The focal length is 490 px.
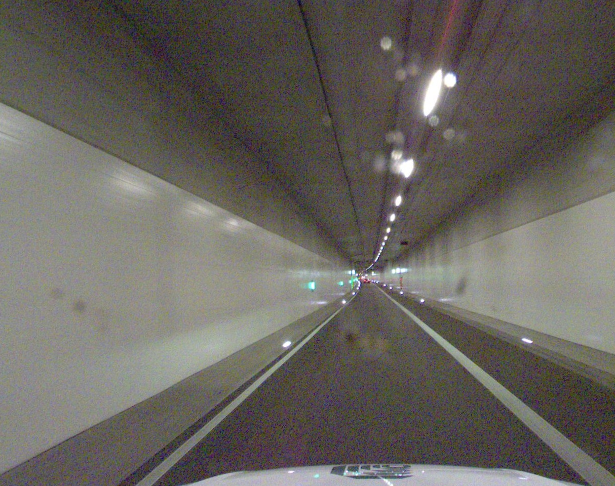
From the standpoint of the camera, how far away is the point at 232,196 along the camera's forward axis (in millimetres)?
11215

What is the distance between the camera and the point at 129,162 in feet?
21.7

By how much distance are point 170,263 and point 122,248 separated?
4.68ft

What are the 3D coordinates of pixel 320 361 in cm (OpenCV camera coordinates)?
(29, 232, 958)

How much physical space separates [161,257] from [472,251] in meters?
16.5

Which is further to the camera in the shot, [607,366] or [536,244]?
[536,244]

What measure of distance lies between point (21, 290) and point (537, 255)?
11.9 meters

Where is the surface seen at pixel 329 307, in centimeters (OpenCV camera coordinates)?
(141, 390, 2974)

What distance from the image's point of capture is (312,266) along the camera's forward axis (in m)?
25.1

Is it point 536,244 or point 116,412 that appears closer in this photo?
point 116,412

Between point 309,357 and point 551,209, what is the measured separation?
22.7 feet

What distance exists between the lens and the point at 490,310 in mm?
18030

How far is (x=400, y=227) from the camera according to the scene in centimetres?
3138

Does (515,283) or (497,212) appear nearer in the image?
(515,283)

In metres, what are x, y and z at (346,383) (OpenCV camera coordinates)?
(0.61, 2.11, 7.29)

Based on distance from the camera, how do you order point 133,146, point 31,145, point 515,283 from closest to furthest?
point 31,145 < point 133,146 < point 515,283

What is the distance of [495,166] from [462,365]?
8.69 metres

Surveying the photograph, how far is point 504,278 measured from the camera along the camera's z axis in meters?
16.0

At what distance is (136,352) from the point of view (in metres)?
6.44

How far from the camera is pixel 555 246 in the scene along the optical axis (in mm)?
11397

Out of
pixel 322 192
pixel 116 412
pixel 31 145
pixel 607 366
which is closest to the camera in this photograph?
pixel 31 145

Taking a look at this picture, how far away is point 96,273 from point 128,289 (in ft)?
2.40

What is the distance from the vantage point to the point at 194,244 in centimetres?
868
